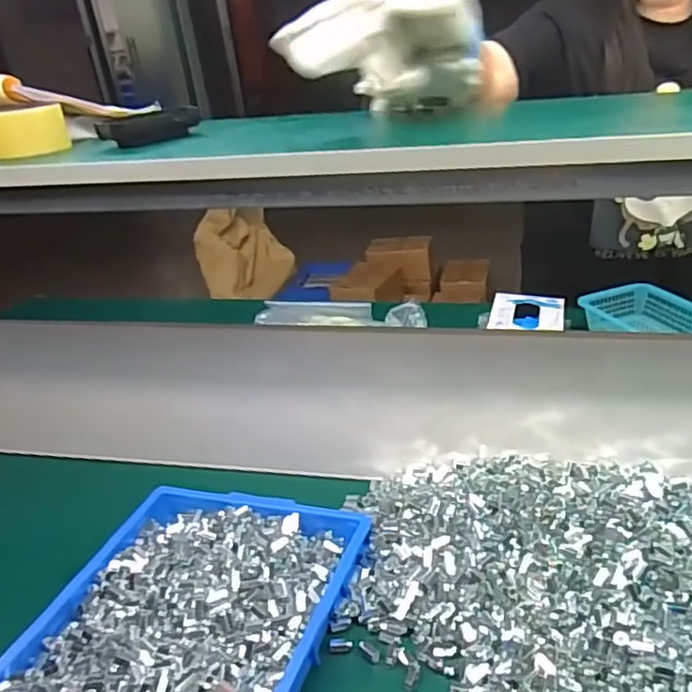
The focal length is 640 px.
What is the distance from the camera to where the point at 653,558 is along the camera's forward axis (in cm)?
62.8

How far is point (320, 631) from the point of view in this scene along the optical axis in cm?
60.8

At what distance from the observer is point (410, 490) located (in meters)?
0.767

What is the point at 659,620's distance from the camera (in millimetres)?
565

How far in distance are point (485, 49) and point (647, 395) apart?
53.0 centimetres

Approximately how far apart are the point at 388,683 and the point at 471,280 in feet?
7.366

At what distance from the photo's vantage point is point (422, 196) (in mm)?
565

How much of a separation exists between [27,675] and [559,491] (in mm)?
550

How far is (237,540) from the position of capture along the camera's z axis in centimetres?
71.9

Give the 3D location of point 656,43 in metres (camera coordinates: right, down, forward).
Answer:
(0.504, -0.489, 1.028)

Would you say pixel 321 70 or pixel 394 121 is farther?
pixel 394 121

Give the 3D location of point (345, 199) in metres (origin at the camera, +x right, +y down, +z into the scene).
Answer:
(0.001, -0.133, 0.592)

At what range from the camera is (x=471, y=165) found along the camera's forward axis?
1.794 ft

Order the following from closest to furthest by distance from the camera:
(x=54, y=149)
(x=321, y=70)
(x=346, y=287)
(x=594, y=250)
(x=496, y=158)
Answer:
1. (x=496, y=158)
2. (x=321, y=70)
3. (x=54, y=149)
4. (x=594, y=250)
5. (x=346, y=287)

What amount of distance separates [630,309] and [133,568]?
0.952 meters

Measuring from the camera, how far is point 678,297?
44.83 inches

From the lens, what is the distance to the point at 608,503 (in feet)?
2.200

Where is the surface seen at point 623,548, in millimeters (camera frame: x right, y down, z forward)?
(283, 206, 628)

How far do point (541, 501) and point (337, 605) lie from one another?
0.805 feet

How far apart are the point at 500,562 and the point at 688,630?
0.182 meters

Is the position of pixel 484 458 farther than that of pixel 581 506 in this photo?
Yes

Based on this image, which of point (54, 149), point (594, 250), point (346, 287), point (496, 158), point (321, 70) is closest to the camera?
point (496, 158)

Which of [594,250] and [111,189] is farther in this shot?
[594,250]
